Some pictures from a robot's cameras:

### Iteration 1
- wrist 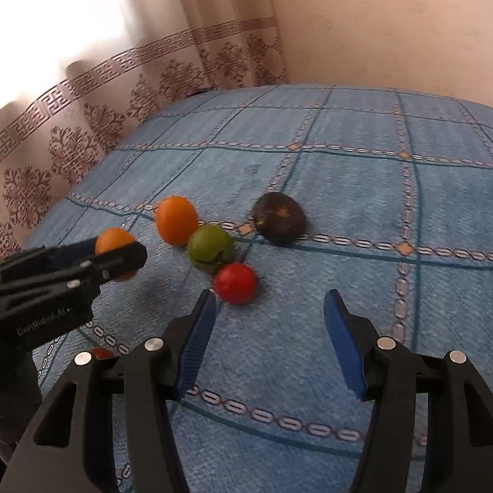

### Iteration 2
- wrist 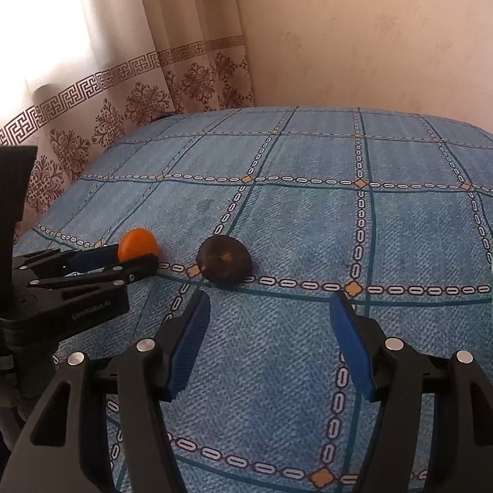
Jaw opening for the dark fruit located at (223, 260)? 42 mm.
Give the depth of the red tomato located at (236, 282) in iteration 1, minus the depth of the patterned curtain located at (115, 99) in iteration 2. -329 mm.
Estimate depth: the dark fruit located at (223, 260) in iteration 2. 178 mm.
